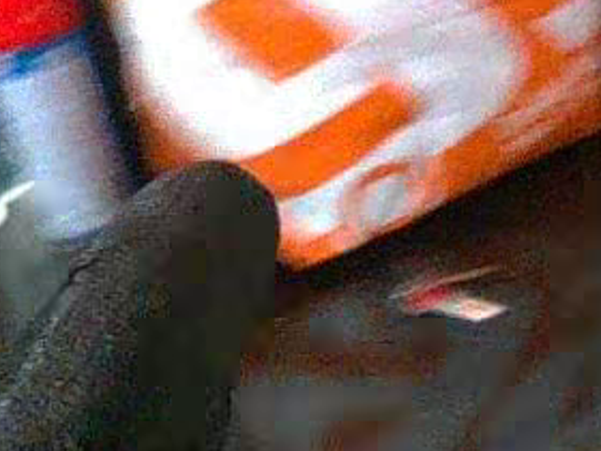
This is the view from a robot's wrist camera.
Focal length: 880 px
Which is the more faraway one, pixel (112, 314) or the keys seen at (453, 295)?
the keys seen at (453, 295)
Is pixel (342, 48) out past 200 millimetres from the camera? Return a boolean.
true
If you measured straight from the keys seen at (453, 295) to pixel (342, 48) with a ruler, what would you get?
146 millimetres
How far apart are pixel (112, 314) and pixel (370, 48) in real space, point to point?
396 millimetres
